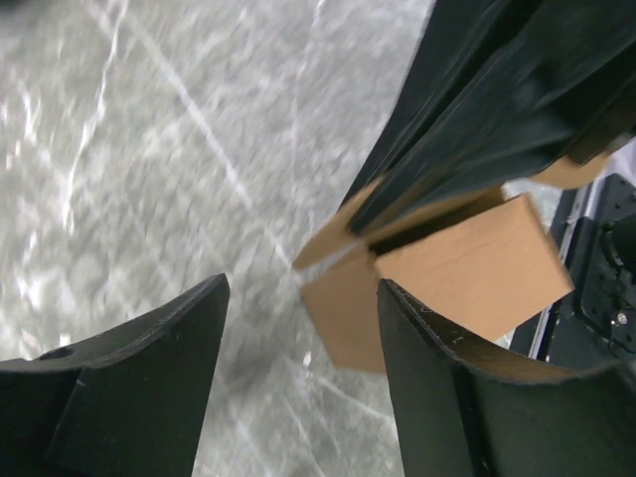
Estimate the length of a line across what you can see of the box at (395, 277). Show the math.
Physical span ≈ 14.5 cm
Opposite edges: (311, 314), (537, 216)
Span in pixels = √((537 - 311)² + (314 - 216)²) = 246 px
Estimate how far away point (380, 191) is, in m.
0.13
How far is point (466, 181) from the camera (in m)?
0.14
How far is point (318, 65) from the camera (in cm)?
36.0
